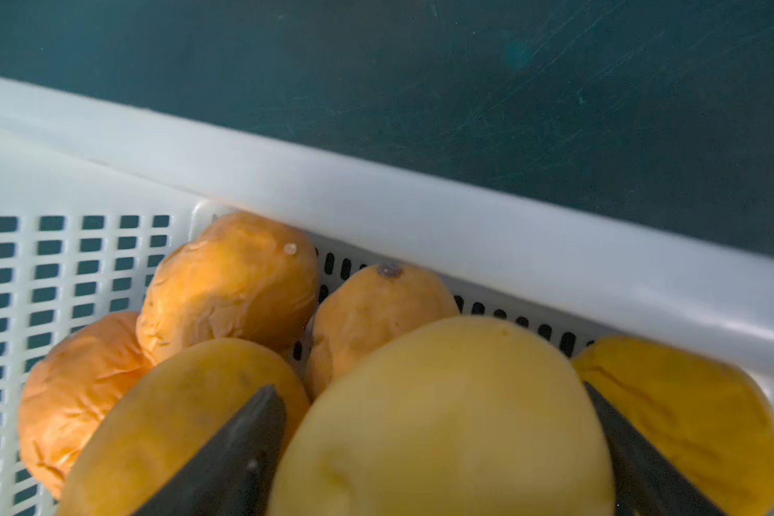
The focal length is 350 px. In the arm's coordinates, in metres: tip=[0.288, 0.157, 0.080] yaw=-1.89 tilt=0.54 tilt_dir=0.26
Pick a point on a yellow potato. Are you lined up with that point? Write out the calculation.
Yellow potato: at (445, 430)
Going straight down, the gripper lands at: (418, 412)
Error right in the image: about 0.015 m
Error up in the image: about 0.015 m, ignoring height (the point only appears below the landing spot because of the viewpoint)
Image right, in the arm's axes = (cos(yaw), sin(yaw)) = (cos(-1.89), sin(-1.89)) = (-0.314, -0.949)
Image up, in the arm's axes = (-sin(yaw), cos(yaw)) = (0.949, -0.314)
Move = error right * image right + error up * image up = 0.015 * (-0.314, -0.949) + 0.015 * (0.949, -0.314) = (0.010, -0.019) m
Goal = tip + move = (0.288, 0.157) + (0.010, -0.019) = (0.298, 0.138) m
Length of the move = sqrt(0.010^2 + (-0.019)^2) = 0.021 m
Lined up (within 0.02 m)? 0.021 >= 0.02, so no
